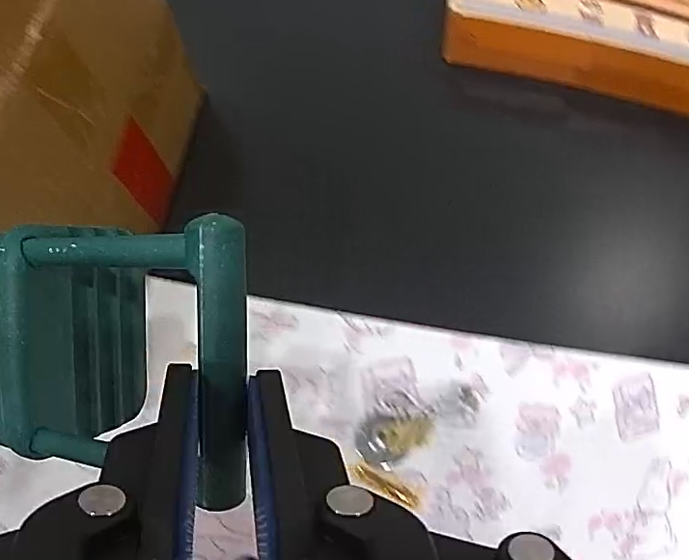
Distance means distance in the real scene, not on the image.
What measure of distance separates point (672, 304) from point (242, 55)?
42.4cm

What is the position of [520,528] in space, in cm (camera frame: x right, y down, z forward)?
(12.7, 16.9, 37.3)

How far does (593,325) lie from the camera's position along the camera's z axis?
41.6 centimetres

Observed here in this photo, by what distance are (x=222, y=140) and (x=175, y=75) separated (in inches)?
2.94

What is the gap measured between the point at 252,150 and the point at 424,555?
17.20 inches

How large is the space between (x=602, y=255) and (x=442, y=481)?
0.677ft

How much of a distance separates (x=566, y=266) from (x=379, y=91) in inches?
8.30

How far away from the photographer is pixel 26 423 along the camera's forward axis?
13.4cm

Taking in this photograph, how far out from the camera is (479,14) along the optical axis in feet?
1.420

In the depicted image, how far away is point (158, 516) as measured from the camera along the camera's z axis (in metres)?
0.072

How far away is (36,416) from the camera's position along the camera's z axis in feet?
0.445

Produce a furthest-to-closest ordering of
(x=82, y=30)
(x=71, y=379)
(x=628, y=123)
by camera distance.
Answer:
(x=628, y=123)
(x=82, y=30)
(x=71, y=379)

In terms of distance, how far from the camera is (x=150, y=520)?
2.80 inches

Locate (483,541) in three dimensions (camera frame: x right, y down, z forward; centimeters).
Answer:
(10.1, 17.6, 37.1)

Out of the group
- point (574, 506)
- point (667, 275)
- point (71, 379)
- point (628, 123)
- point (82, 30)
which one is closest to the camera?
point (71, 379)

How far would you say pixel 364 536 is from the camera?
0.071m

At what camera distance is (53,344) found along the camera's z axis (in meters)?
0.143

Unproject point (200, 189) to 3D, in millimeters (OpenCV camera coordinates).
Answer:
(-115, -72, 462)

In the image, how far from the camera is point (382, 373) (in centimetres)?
41.1

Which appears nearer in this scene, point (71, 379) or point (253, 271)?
point (71, 379)

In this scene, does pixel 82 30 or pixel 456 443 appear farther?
pixel 456 443

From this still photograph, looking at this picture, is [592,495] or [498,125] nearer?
[592,495]

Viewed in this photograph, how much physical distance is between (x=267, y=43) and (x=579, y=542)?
18.99 inches
